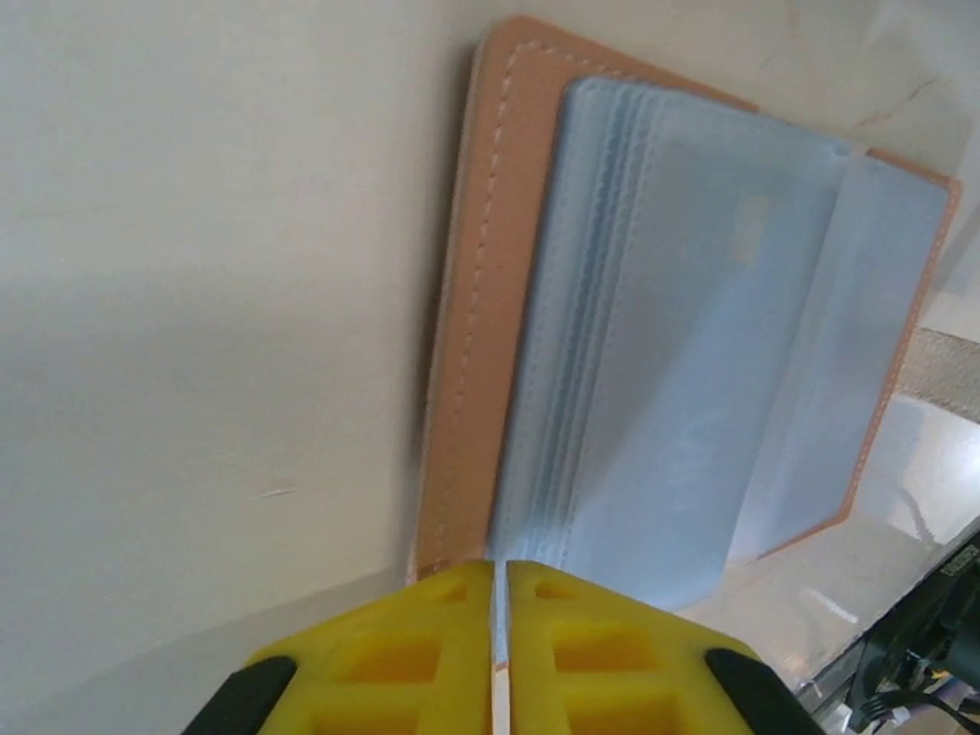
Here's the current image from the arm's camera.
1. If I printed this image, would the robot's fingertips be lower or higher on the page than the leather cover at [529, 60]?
lower
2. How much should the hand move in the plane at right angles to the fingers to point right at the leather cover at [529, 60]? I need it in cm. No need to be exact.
right by 0 and up by 7
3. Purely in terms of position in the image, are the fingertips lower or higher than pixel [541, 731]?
higher
